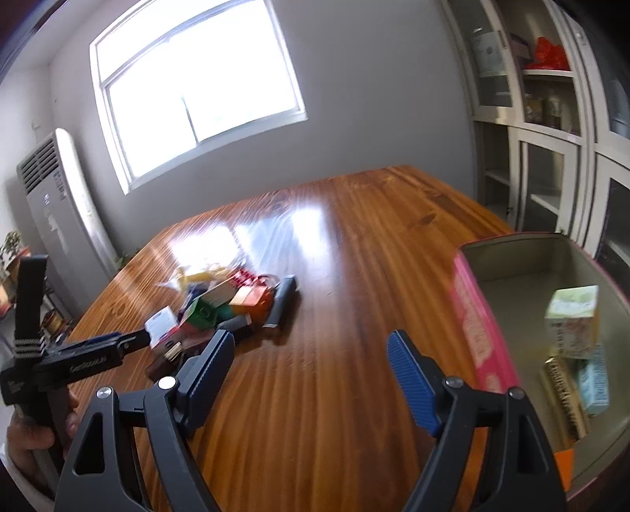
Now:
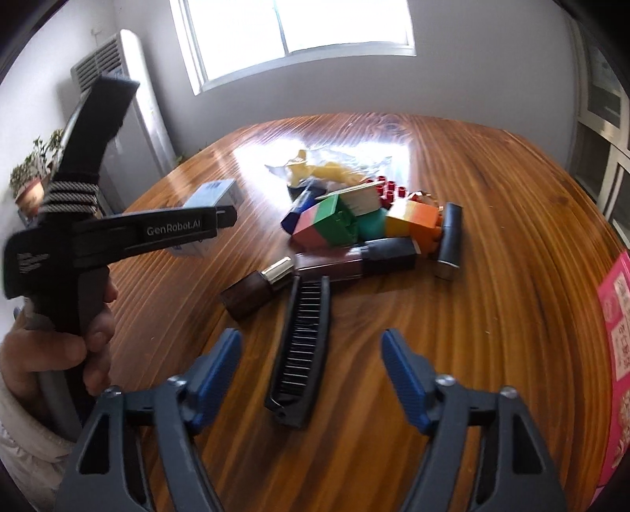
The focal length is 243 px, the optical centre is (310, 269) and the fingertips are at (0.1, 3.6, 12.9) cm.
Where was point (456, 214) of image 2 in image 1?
[288, 284]
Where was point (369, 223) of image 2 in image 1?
[226, 308]
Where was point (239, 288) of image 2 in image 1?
[153, 365]
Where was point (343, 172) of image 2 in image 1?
[214, 275]
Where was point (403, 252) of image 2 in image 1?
[238, 325]
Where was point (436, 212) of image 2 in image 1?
[263, 290]
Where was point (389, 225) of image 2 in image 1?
[234, 308]
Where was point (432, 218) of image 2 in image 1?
[258, 297]
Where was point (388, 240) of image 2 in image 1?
[234, 319]
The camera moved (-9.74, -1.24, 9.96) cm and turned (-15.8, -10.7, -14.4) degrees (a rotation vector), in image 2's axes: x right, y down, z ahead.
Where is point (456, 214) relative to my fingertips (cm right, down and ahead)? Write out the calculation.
Match in image 1: (288, 284)
Lens distortion: too large to triangulate
Depth by eye: about 18.2 cm
Right of the camera: about 12.9 cm
Down from the camera: about -4.8 cm
From the fingertips = (right, down, depth) - fingertips = (12.9, -4.8, 18.2) - (0.1, 3.6, 12.9) = (12.8, -8.4, 5.3) cm
Would closing now pinch that exact spot? no
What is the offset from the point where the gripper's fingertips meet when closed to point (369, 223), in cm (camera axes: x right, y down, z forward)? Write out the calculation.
Match in image 1: (226, 308)
Lens distortion: too large to triangulate
Depth by eye: about 19.3 cm
Right of the camera: about 4.9 cm
Down from the camera: about -3.8 cm
From the fingertips = (right, down, depth) - fingertips = (4.9, -3.8, 19.3) - (0.1, 3.6, 12.9) = (4.8, -7.4, 6.4) cm
Would closing now pinch that exact spot? no
